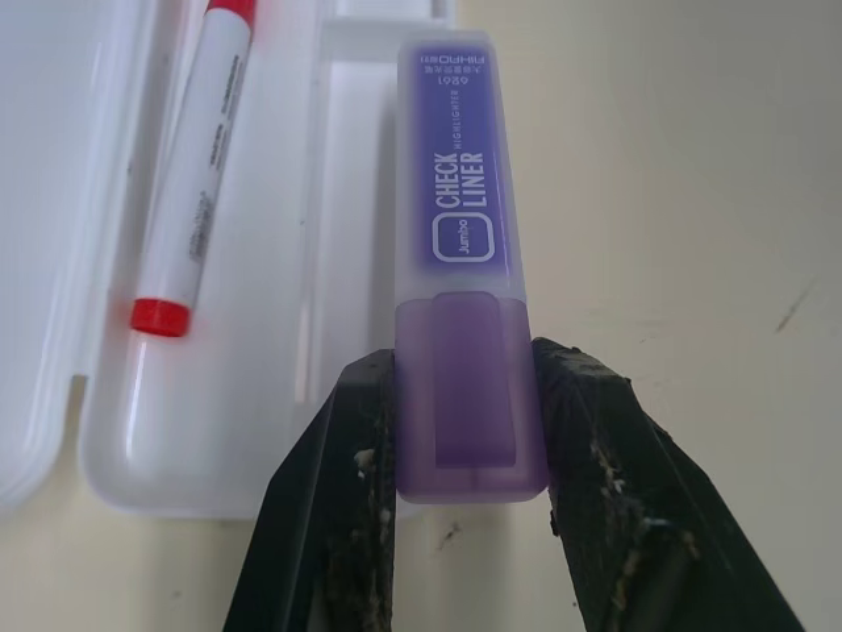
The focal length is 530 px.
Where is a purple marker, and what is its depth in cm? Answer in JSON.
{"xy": [469, 415], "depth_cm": 8.4}
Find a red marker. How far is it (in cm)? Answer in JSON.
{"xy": [174, 256], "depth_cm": 13.1}
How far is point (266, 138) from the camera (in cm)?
14.7
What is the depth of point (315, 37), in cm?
15.6
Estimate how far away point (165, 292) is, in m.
0.128
